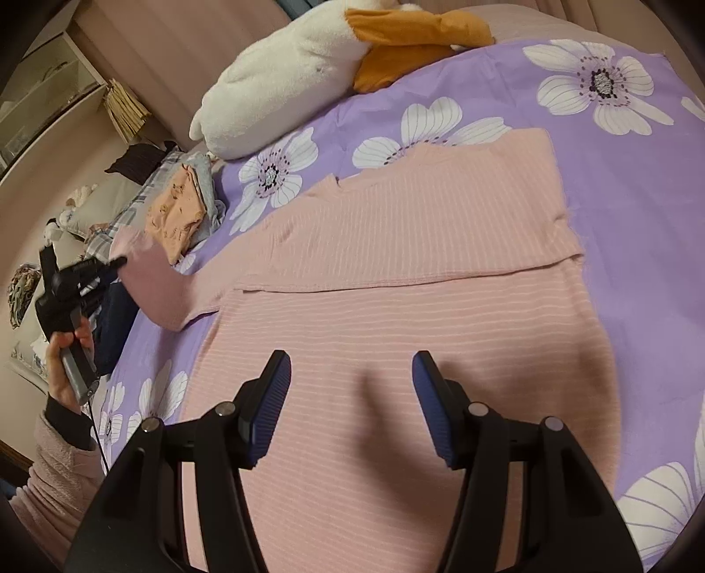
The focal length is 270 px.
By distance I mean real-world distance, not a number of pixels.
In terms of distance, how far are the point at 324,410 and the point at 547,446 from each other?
0.143m

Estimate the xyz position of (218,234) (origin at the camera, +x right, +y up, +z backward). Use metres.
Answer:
(-0.288, 0.115, -0.517)

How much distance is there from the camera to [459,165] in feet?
0.764

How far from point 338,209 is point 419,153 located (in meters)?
0.114

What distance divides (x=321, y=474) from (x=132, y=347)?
638 mm

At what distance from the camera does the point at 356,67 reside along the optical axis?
333mm

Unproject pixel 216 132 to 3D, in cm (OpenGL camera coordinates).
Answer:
(-28.1, 31.8, -43.5)

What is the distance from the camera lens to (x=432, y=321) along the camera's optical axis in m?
0.164

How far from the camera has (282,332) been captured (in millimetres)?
232

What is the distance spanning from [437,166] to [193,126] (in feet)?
1.820

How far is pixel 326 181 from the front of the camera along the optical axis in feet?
1.113

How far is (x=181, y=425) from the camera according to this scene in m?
0.070

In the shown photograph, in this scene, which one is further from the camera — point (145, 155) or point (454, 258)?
point (145, 155)

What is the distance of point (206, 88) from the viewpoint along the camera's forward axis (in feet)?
3.192

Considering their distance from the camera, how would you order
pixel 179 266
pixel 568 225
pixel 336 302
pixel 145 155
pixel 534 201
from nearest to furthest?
pixel 568 225 → pixel 534 201 → pixel 336 302 → pixel 179 266 → pixel 145 155

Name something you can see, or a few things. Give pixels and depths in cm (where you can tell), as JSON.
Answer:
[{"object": "purple flowered bedsheet", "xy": [617, 176]}, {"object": "white plush goose", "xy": [282, 79], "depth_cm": 33.2}, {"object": "sleeve", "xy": [150, 282]}]

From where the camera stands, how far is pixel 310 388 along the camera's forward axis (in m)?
0.183

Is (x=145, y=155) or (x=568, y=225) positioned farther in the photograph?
(x=145, y=155)
